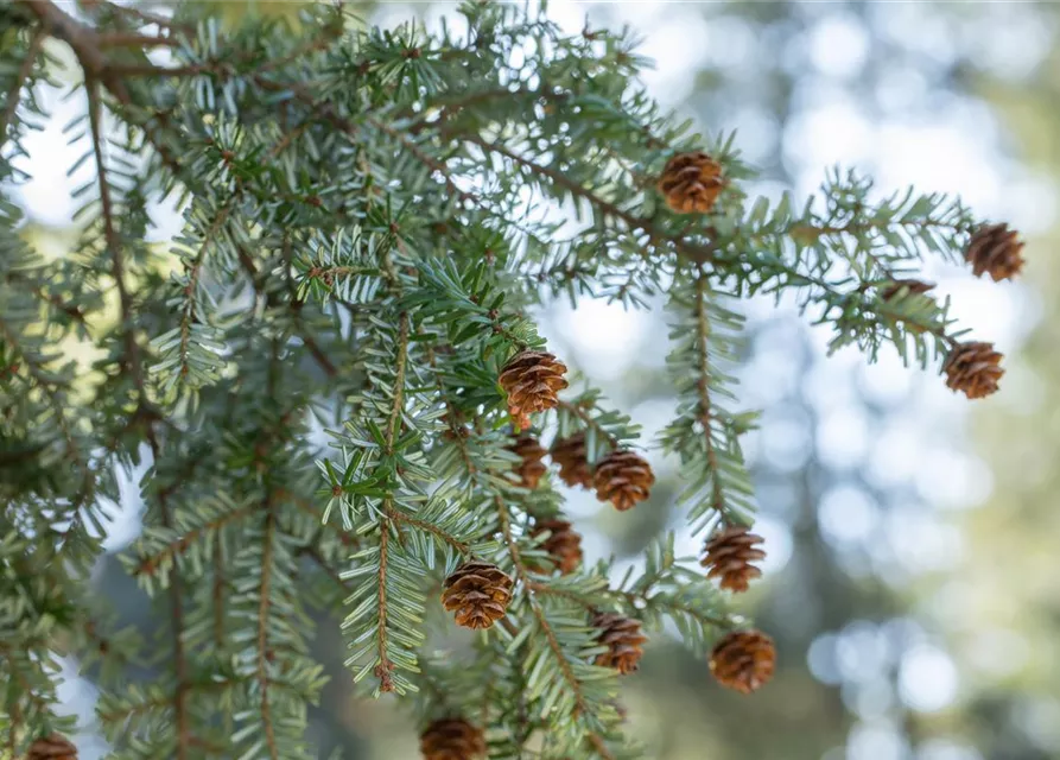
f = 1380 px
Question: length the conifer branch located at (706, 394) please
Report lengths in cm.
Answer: The longest measurement of the conifer branch located at (706, 394) is around 7.7 cm.

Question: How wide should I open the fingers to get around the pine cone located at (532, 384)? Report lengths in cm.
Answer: From the image, the width of the pine cone located at (532, 384) is estimated at 1.8 cm.

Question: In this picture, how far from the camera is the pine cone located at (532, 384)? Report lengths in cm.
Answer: Seen from the camera, the pine cone located at (532, 384) lies at a depth of 33.0 cm.

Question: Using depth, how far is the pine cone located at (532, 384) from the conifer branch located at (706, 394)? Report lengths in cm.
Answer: A straight line from the pine cone located at (532, 384) to the conifer branch located at (706, 394) would be 10.6 cm long.

